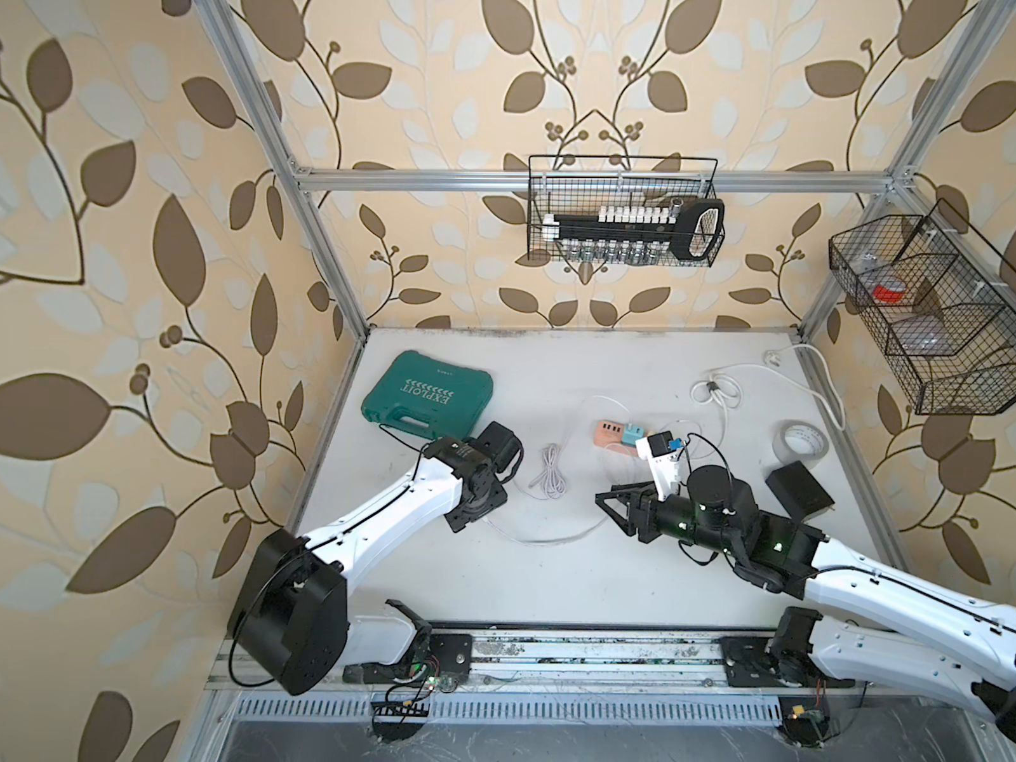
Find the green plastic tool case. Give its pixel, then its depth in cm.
(413, 391), 104.1 cm
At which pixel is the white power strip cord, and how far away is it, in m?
(804, 363), 1.181 m
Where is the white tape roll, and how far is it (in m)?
(797, 441), 1.008 m
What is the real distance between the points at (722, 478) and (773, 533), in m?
0.101
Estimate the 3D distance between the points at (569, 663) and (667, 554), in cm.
26.2
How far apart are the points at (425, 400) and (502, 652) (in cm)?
52.2
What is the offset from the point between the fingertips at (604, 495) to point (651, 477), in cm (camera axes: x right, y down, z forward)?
5.6, -4.4, -7.5
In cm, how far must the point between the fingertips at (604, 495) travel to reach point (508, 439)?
17.6
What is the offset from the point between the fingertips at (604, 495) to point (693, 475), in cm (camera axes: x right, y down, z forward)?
9.4, -6.1, -14.5
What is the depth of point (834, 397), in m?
1.146
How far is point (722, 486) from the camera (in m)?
0.550
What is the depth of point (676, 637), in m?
0.782
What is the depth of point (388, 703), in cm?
73.1
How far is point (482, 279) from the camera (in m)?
1.145
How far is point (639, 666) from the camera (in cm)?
75.3
